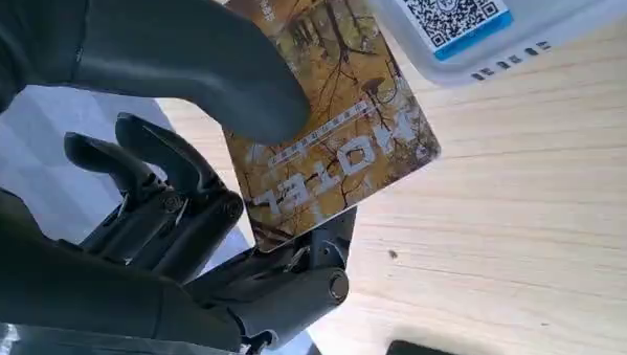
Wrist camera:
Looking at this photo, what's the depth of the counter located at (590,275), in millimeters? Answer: 186 millimeters.
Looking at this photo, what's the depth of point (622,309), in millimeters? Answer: 190 millimeters.
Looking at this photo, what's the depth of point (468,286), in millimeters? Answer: 233 millimeters.
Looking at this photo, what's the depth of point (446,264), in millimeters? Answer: 229 millimeters.
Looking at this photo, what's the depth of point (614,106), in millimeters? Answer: 135 millimeters.
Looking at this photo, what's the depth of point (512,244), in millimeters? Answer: 196 millimeters.
